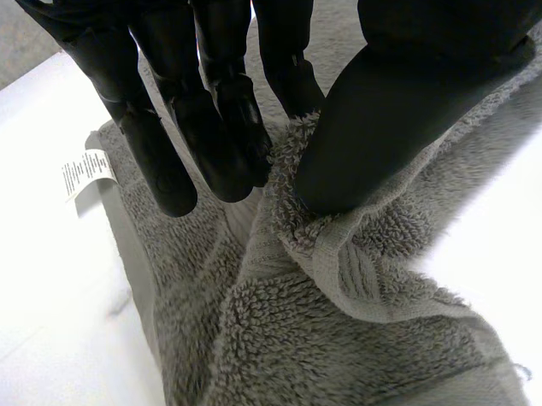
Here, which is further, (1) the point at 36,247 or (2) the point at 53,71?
(2) the point at 53,71

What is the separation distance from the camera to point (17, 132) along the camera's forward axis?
0.423 meters

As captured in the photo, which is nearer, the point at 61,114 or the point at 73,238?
the point at 73,238

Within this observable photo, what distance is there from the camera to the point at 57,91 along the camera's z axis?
46.6 cm

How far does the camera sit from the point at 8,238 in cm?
27.8

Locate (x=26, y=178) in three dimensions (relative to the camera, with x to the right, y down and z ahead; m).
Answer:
(-0.249, -0.025, 0.338)

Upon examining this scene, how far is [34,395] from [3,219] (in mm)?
185

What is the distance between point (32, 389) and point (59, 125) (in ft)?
1.028

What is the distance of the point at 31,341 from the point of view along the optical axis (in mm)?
205

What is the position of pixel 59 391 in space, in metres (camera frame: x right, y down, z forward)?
(-0.113, 0.101, 0.177)

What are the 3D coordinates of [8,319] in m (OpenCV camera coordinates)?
(-0.177, 0.079, 0.224)

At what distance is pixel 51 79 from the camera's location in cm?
50.1

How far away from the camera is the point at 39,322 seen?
211mm

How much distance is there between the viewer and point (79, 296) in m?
0.211

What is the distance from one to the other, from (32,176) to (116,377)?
0.261m

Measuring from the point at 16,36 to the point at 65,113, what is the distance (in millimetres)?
253

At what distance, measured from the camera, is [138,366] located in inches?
6.63

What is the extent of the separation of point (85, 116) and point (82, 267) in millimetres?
234

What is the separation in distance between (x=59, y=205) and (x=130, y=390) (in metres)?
0.183

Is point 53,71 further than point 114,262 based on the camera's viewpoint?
Yes

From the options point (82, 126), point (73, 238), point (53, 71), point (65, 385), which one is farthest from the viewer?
point (53, 71)

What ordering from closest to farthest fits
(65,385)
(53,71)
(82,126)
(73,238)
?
(65,385), (73,238), (82,126), (53,71)

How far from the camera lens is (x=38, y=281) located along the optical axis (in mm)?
233
